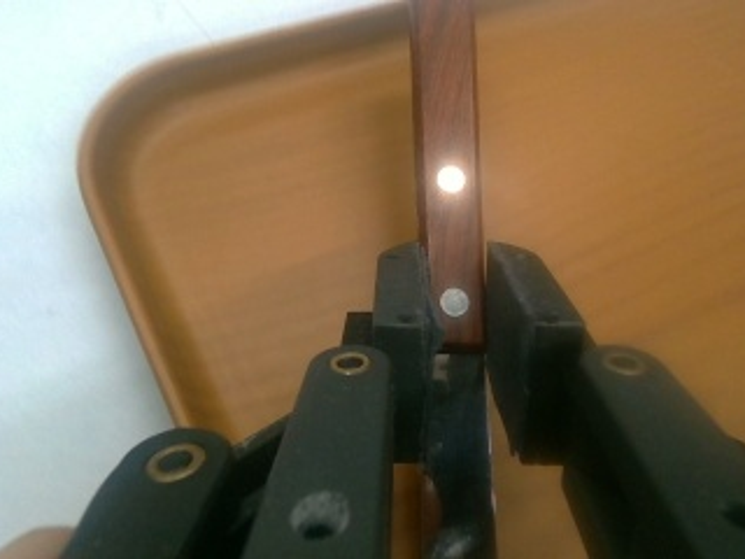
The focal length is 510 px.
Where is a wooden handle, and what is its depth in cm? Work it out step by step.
Pixel: (459, 280)
Opposite edges: (418, 176), (478, 174)
Span in the image = sqrt((478 - 418)^2 + (176 - 174)^2) = 60 px
Physical span: about 1.2 cm
Depth = focal length * physical span / span in the image = 510 * 1.2 / 60 = 10.2 cm
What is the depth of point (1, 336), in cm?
11.0
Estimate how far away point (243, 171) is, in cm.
13.5
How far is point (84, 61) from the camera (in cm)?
14.3
